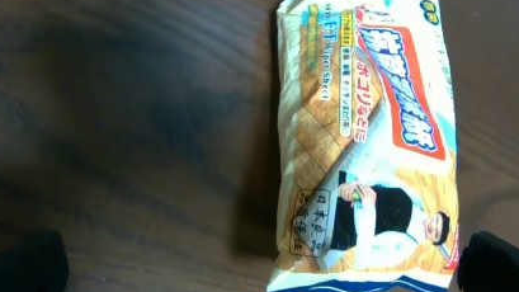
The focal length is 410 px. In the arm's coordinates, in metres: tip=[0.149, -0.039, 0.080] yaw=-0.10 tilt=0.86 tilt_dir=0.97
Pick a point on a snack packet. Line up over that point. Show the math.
Snack packet: at (366, 116)
Where the gripper would land: (150, 239)
Error right in the picture ≈ 0.079 m
Error up in the picture ≈ 0.052 m
Picture right, in the arm's axes = (cos(yaw), sin(yaw)) = (cos(-0.10), sin(-0.10)) = (0.995, -0.100)
Picture up, in the arm's axes = (-sin(yaw), cos(yaw)) = (0.100, 0.995)
Move = error right × picture right + error up × picture up = 0.079 × (0.995, -0.100) + 0.052 × (0.100, 0.995) = (0.084, 0.044) m
New position = tip + move = (0.149, -0.039) + (0.084, 0.044) = (0.233, 0.005) m
Length of the move = √(0.084² + 0.044²) = 0.095 m
Lined up already (within 0.02 m)? 0.095 ≥ 0.02, so no
